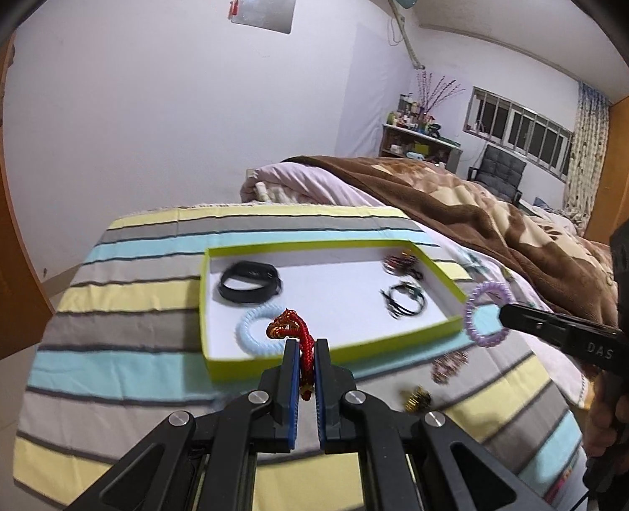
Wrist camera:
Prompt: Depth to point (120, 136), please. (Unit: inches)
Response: 31.6 in.

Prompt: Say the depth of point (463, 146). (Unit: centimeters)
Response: 214.1 cm.

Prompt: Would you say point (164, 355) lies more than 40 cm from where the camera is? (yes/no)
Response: No.

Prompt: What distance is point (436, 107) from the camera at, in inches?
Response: 85.0 in.

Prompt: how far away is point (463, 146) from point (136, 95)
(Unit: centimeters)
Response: 269.3 cm.

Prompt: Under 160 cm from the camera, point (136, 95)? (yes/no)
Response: Yes.

